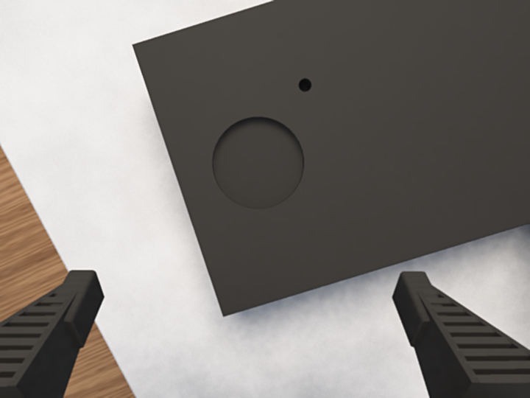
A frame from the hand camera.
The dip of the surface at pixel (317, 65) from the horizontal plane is 0°.
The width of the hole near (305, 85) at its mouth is 0.2 inches.
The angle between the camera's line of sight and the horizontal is 83°.
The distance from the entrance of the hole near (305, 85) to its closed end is 0.3 inches.
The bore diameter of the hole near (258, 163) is 1.6 inches.
